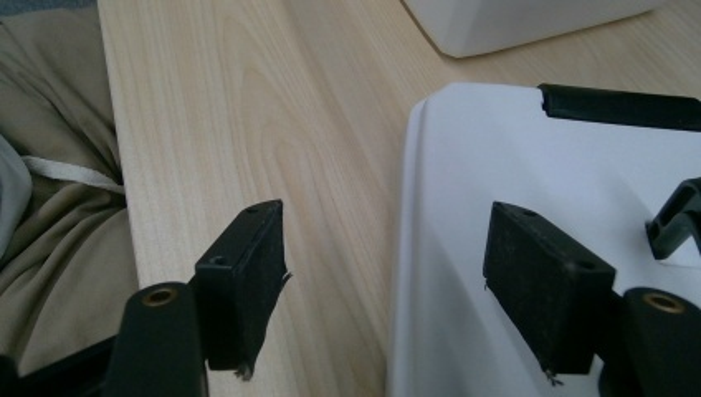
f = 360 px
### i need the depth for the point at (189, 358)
5.1cm

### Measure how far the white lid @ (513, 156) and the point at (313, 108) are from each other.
9.8cm

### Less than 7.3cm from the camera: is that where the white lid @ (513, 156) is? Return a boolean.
false

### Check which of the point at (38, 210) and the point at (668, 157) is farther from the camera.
the point at (38, 210)

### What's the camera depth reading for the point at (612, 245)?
12.0cm

